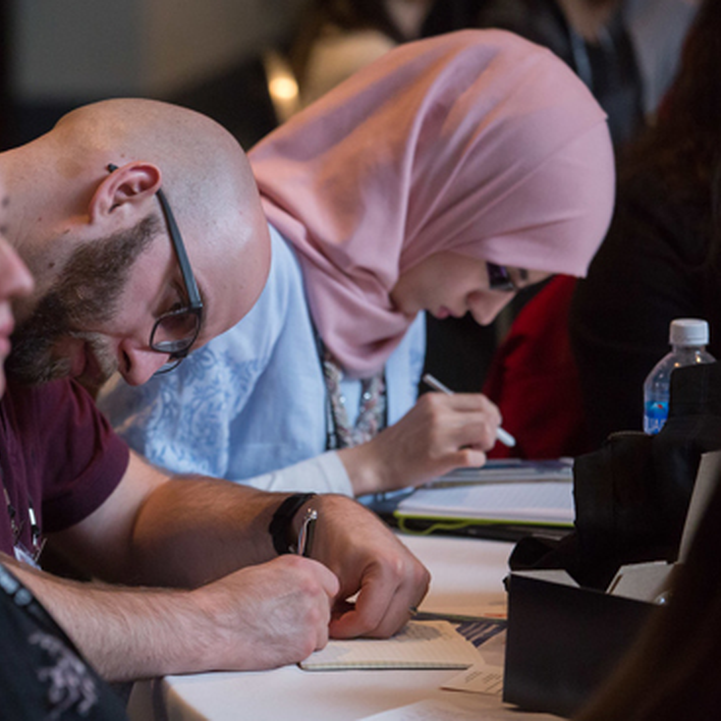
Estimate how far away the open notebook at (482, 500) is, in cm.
318.5
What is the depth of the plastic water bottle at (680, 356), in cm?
318.8
